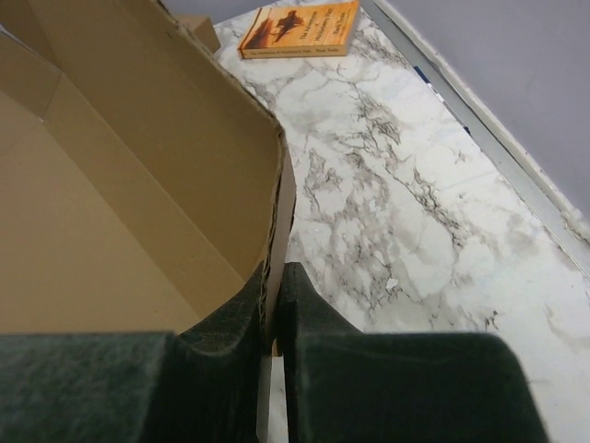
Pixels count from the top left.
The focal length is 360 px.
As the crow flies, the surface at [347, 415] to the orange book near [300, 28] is 62 cm.
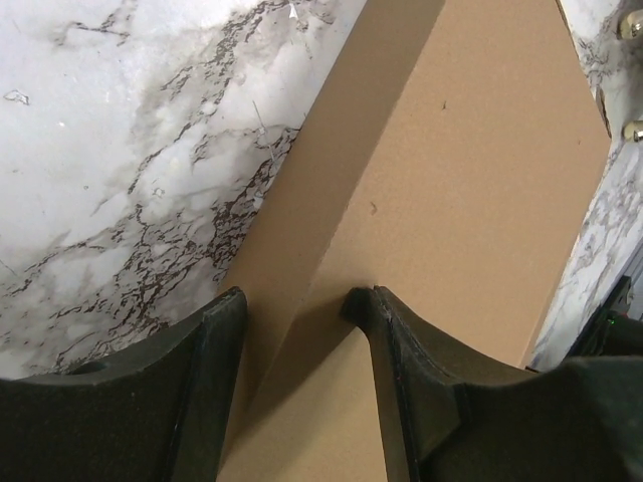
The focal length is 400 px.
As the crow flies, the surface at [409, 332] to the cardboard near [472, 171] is 11 cm.
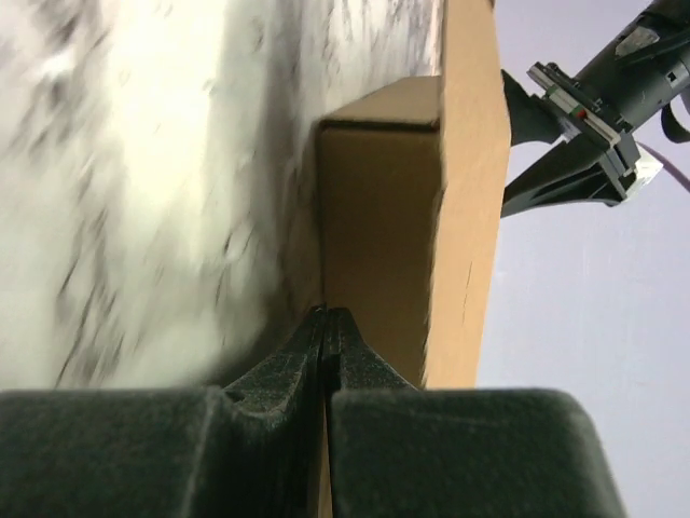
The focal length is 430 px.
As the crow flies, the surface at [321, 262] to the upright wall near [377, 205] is 4 cm.
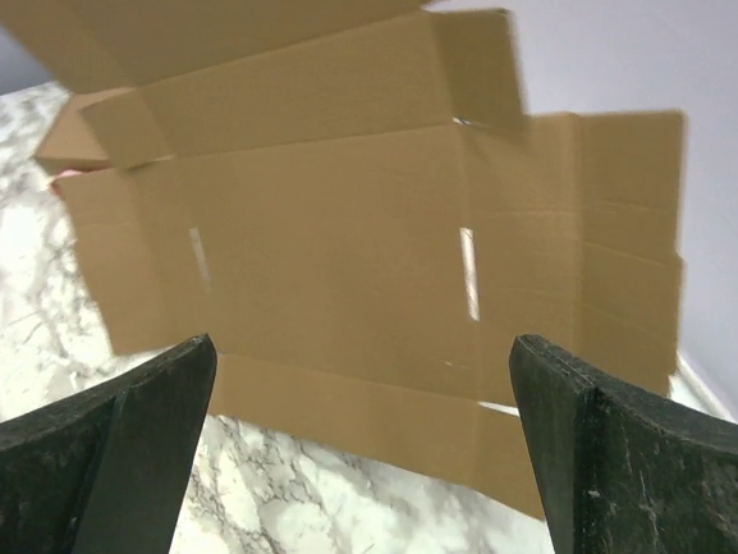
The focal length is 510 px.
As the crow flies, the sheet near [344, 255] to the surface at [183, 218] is 15 cm.
